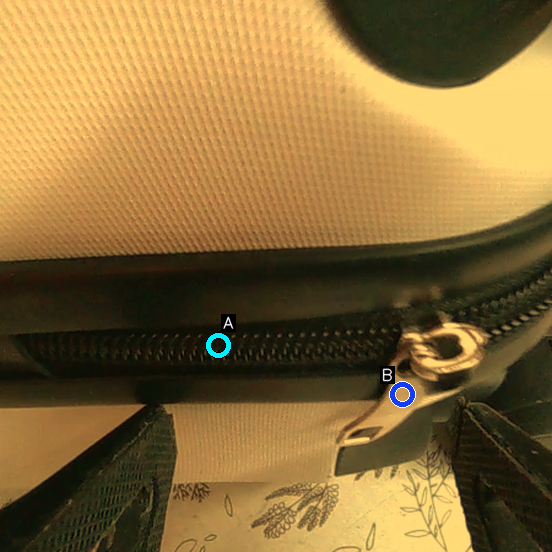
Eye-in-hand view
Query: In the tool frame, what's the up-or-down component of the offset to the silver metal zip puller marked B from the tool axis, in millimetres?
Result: up by 14 millimetres
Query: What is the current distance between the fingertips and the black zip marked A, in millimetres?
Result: 33 millimetres
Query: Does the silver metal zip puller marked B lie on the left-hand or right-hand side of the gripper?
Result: right
